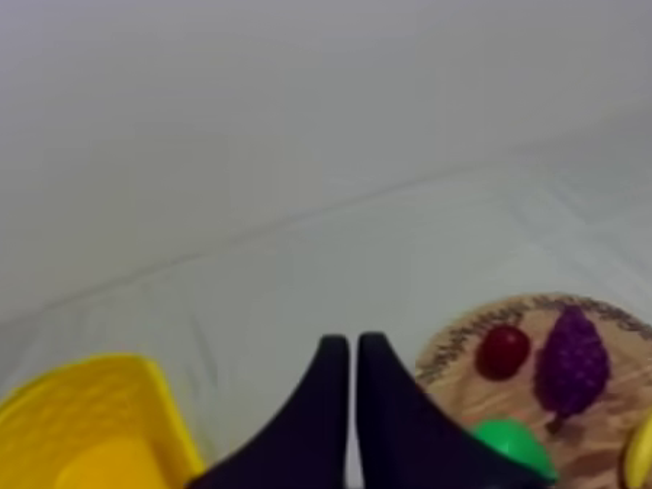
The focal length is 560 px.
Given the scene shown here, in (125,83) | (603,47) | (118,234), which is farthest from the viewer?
(603,47)

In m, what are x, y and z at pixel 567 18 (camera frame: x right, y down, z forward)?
(0.367, -0.350, 0.755)

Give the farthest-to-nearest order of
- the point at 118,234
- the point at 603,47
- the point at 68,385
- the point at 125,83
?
the point at 603,47 > the point at 118,234 > the point at 125,83 > the point at 68,385

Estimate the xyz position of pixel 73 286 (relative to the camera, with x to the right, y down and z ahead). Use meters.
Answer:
(-0.337, 0.055, 0.695)

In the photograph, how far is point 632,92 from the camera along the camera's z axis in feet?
2.96

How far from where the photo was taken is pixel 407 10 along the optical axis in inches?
26.00

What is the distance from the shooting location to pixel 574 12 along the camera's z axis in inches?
29.69

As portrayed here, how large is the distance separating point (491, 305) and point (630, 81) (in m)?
0.59

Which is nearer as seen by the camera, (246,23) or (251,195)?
(246,23)

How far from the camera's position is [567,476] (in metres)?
0.46

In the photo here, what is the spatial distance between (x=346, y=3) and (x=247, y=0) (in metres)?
0.12

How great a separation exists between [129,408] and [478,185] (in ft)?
1.89

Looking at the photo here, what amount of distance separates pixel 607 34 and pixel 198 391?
82.1 centimetres

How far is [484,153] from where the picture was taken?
0.85m

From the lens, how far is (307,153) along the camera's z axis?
0.73 metres

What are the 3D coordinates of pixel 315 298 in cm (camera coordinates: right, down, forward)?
(-1.2, 6.4, 67.5)

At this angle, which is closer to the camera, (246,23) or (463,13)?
(246,23)

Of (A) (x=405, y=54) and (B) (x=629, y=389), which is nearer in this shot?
(B) (x=629, y=389)

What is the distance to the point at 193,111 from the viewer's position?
2.062ft

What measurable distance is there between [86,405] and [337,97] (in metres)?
0.47

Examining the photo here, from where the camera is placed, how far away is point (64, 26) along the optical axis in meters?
0.51

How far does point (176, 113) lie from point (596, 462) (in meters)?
0.58

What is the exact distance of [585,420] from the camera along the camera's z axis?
1.641 ft
